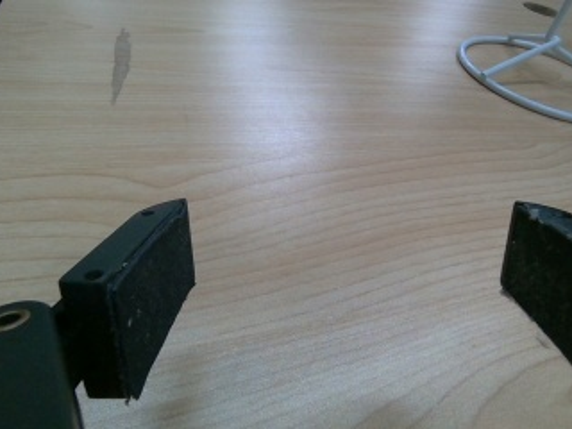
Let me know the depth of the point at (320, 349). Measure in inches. It's 4.9 inches away.
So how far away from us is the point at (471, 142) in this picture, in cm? The depth is 22.2 centimeters.
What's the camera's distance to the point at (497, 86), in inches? 10.6 inches.
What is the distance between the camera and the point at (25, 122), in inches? I'd say 7.4 inches.
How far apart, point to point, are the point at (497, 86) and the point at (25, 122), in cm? Looks like 29.1 centimeters.
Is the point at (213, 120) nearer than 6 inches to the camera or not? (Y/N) N
